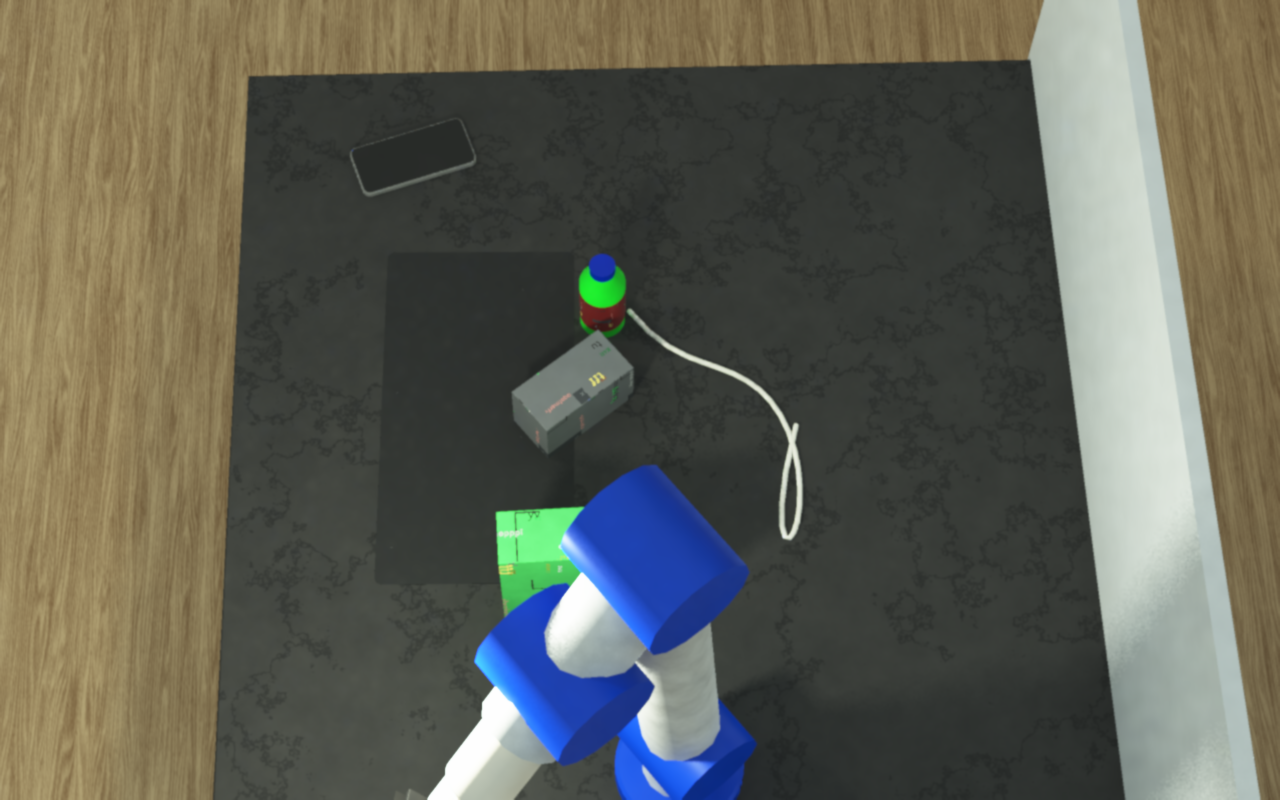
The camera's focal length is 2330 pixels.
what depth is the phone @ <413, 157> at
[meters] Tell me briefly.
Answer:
The phone @ <413, 157> lies at roughly 2.9 m from the camera.
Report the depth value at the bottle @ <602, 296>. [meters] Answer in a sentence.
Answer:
The estimated depth of the bottle @ <602, 296> from the camera is 2.7 m.
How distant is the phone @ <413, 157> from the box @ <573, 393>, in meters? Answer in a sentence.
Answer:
The phone @ <413, 157> lies at a distance from the box @ <573, 393> of about 0.4 m.
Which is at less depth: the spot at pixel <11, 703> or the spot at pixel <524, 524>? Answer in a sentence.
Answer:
In the comparison between the spot at pixel <11, 703> and the spot at pixel <524, 524>, the closer to the camera is the spot at pixel <524, 524>.
